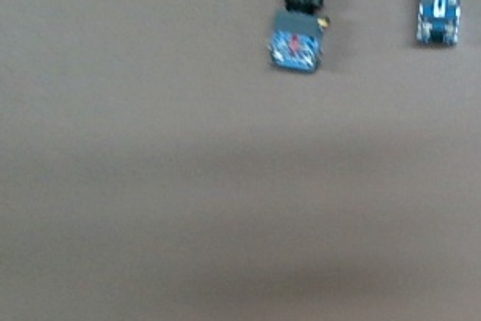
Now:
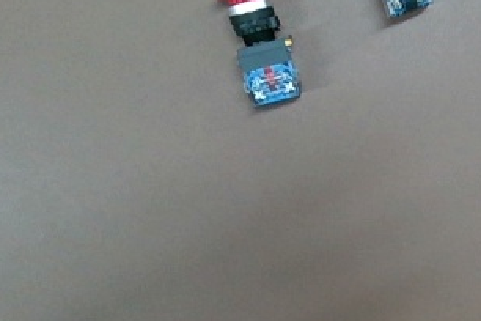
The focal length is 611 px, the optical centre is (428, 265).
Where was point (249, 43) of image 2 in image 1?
[289, 8]
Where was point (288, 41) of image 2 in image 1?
[323, 22]
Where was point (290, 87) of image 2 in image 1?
[307, 60]
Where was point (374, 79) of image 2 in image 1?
[384, 86]
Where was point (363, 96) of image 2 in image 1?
[369, 96]
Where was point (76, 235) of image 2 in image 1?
[71, 104]
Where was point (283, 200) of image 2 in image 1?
[263, 154]
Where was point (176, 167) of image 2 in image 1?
[183, 85]
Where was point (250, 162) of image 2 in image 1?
[249, 109]
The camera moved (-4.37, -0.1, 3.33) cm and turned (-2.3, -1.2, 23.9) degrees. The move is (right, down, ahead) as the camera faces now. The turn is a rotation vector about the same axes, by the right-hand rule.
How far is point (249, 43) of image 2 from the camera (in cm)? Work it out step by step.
Same point in image 1: (289, 8)
Lens distortion: small
Corrected for the turn = (289, 8) rotated by (2.3, 1.2, -23.9) degrees = (202, 58)
Shift in x = 202 - 249 = -47 px
Pixels from centre = 202 - 428 = -226 px
Depth = (focal length * move right - pixels from centre * move ahead) / shift = (611 * (-4.37) - (-226) * 3.33) / (-47) = (-2670.07 - (-752.58)) / (-47) = -1917.49 / (-47) = 40.8 cm
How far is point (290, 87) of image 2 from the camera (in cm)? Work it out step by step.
Same point in image 1: (307, 60)
Lens distortion: small
Corrected for the turn = (307, 60) rotated by (2.3, 1.2, -23.9) degrees = (240, 99)
Shift in x = 240 - 290 = -50 px
Pixels from centre = 240 - 428 = -188 px
Depth = (focal length * move right - pixels from centre * move ahead) / shift = (611 * (-4.37) - (-188) * 3.33) / (-50) = (-2670.07 - (-626.04)) / (-50) = -2044.03 / (-50) = 40.9 cm
